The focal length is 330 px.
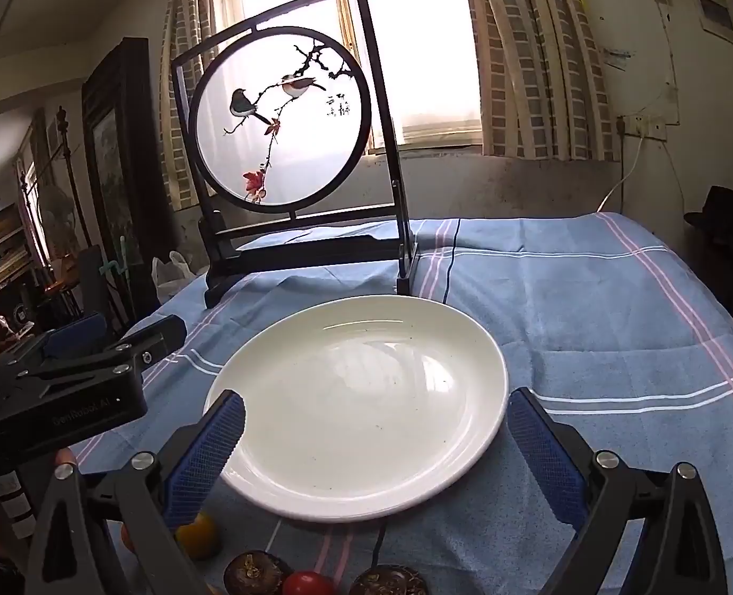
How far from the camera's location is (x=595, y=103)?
24.43 inches

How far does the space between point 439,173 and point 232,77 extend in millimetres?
812

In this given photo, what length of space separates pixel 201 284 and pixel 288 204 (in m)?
0.269

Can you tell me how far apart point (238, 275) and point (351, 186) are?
0.706 metres

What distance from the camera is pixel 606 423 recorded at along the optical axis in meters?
0.189

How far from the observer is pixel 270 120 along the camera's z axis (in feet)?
1.382

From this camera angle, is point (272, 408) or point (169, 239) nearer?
point (272, 408)

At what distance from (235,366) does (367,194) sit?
3.220 ft

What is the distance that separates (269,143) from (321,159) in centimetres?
8.8

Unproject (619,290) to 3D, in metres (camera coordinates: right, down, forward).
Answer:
(0.322, -0.010, 0.326)

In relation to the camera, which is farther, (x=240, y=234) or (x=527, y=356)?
(x=240, y=234)

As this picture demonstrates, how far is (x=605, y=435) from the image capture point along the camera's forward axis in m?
0.180

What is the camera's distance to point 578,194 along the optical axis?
89.7cm

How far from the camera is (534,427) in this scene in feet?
0.277

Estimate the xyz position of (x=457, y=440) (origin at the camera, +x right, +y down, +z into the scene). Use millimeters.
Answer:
(65, 102, 211)

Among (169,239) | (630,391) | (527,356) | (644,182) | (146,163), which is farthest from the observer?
(169,239)

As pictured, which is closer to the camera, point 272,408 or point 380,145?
point 272,408

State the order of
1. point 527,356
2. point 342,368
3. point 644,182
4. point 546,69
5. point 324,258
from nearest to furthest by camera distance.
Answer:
point 527,356, point 342,368, point 324,258, point 546,69, point 644,182

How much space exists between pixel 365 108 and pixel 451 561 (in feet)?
1.601

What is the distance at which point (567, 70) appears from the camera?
613 mm

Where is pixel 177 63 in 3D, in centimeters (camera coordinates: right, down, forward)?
(-32.9, -40.2, 38.3)

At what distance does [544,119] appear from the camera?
70.7 cm

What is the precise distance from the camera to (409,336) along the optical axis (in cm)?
33.3
